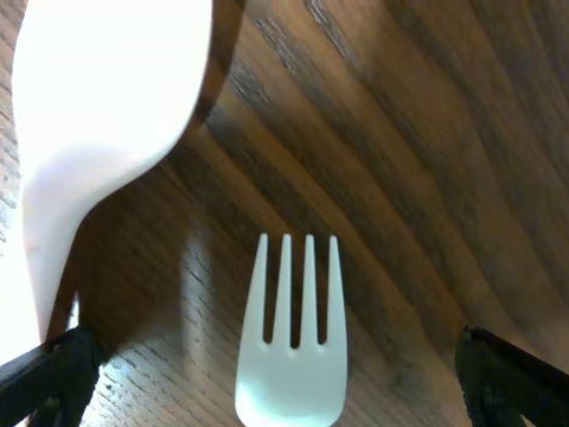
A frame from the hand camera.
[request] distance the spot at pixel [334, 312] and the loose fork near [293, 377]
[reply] 18mm
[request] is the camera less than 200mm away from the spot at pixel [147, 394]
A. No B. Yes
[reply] B
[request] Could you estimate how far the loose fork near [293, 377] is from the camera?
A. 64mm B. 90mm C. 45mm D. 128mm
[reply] B
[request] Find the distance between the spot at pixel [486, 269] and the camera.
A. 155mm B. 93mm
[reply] B
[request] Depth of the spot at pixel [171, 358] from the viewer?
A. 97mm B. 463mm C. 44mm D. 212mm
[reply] A
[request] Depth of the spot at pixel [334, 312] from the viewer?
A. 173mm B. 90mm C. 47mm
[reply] B
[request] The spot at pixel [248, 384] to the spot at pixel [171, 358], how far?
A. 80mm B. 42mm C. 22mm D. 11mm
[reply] C
